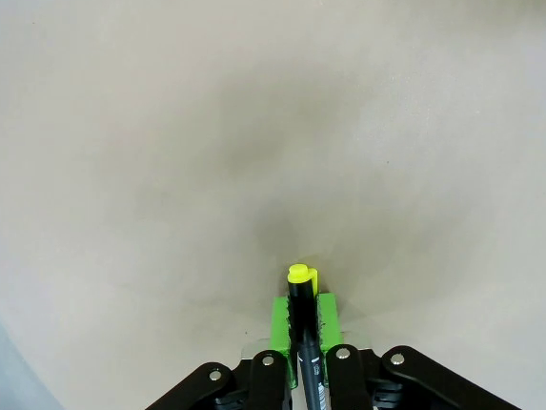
For the log: distance between the pen at <302, 294> and the surface at <236, 34>? Roughly is fine. Reply in plain English. -> The pen at <302, 294> and the surface at <236, 34> are 11 cm apart.
Which is the more distant of the surface at <34, 186> and the surface at <91, 383>? Reply in plain English. -> Of the surface at <34, 186> and the surface at <91, 383>, the more distant from the viewpoint is the surface at <91, 383>.
What's nearer the camera in this picture, the surface at <278, 69> or the surface at <14, 276>? Reply in plain English. -> The surface at <278, 69> and the surface at <14, 276> differ in depth, and the closer of them is the surface at <278, 69>.
Say the depth of the surface at <512, 376>. Roughly is fine. Reply in plain English. -> The distance between the lens and the surface at <512, 376> is 15 cm.
Which sits in front relative to the camera, the surface at <30, 239> or the surface at <236, 34>? Reply in plain English. -> Depth-wise, of the surface at <30, 239> and the surface at <236, 34>, the nearer is the surface at <236, 34>.
